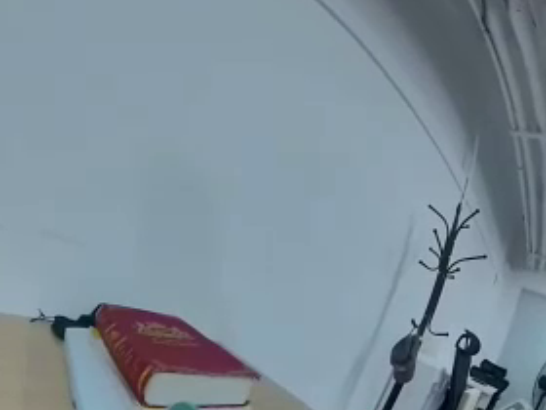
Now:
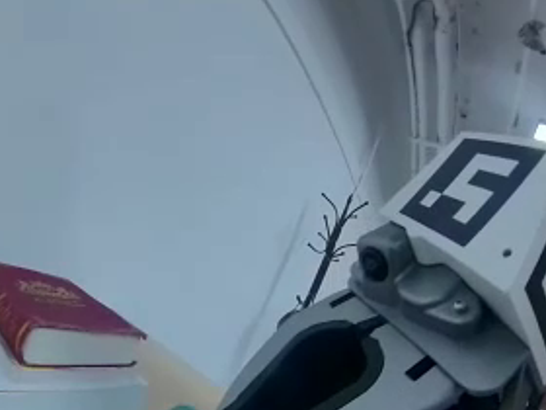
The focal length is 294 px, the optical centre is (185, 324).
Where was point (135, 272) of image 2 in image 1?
[242, 306]
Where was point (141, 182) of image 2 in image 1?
[243, 218]
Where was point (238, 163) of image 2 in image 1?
[337, 186]
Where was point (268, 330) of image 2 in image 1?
[380, 359]
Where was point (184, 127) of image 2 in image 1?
[279, 159]
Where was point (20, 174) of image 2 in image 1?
[129, 221]
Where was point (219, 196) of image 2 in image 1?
[321, 222]
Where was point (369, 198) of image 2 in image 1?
[479, 205]
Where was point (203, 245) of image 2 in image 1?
[309, 274]
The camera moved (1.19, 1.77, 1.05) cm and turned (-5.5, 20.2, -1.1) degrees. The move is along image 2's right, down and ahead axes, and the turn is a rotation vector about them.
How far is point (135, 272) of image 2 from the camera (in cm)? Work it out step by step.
In image 1: (242, 306)
Lens distortion: small
Without the rotation = (242, 306) rotated by (5.5, -20.2, 1.1) degrees = (138, 277)
Disparity in y = 277 - 272 = 5 px, too small to triangulate
Estimated depth ≈ 98.5 cm
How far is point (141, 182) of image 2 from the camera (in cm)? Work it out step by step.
In image 1: (243, 218)
Lens distortion: too large to triangulate
Estimated depth ≈ 84.7 cm
